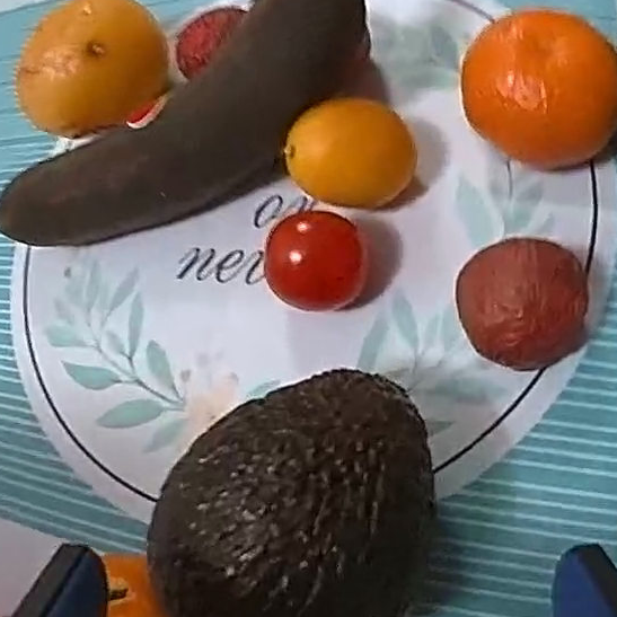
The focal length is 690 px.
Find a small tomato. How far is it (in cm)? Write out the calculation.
Pixel: (315, 261)
Edges: (264, 259), (369, 259)
Size in pixels = 369 − 264 = 105 px
Actual size ≈ 2.7 cm
Distance from the camera = focal length × actual size / size in pixels = 690 × 2.7 / 105 = 17.7 cm
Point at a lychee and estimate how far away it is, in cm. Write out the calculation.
Pixel: (522, 300)
Edges: (522, 237), (522, 370)
Size in pixels = 370 − 237 = 133 px
Actual size ≈ 3.1 cm
Distance from the camera = focal length × actual size / size in pixels = 690 × 3.1 / 133 = 16.1 cm
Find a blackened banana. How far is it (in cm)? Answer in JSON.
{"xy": [204, 120], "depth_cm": 17.9}
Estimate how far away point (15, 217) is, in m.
0.204
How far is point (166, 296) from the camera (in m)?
0.208
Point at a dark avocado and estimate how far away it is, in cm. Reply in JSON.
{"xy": [293, 523], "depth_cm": 12.4}
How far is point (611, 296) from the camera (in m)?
0.170
